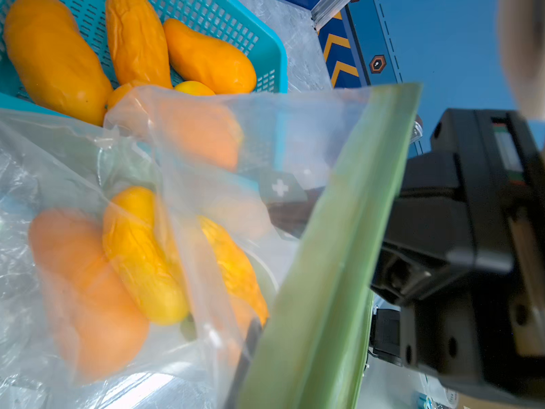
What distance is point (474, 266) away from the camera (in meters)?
0.072

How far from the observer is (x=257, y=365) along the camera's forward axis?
6.9 cm

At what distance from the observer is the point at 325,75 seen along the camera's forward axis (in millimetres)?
666

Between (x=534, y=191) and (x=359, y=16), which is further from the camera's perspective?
(x=359, y=16)

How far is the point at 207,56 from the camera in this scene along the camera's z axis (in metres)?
0.337

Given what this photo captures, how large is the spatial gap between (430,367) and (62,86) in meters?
0.339

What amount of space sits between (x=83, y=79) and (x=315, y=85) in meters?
0.535

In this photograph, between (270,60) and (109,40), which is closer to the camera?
(109,40)

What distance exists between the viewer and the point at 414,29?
0.575 metres

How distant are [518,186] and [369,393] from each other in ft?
2.191

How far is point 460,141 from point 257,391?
110 millimetres

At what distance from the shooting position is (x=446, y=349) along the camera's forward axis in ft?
0.298

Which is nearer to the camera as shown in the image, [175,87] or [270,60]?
[175,87]

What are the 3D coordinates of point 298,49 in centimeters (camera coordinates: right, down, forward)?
(6.6, -38.4, 60.0)

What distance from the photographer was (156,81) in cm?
29.3

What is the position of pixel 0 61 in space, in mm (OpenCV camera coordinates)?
(-284, -140, 225)

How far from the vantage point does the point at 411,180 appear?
92 millimetres
